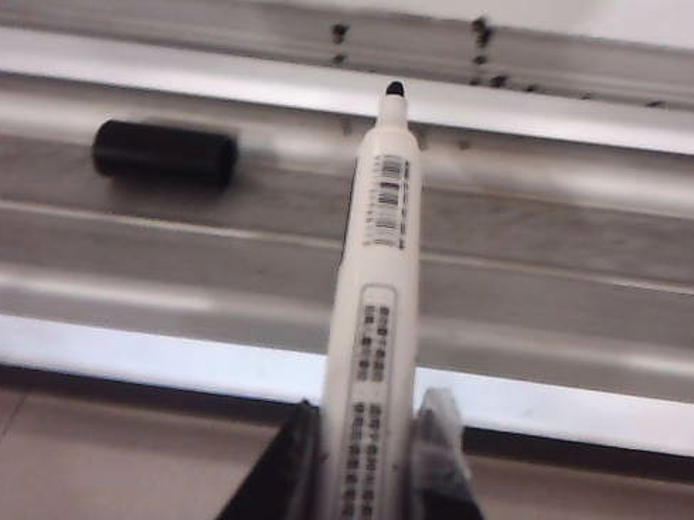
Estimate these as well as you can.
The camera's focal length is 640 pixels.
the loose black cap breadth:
0.015 m
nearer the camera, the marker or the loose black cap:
The marker
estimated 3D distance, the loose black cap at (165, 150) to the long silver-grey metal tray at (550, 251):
0.101 m
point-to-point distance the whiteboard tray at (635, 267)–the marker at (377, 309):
0.080 m
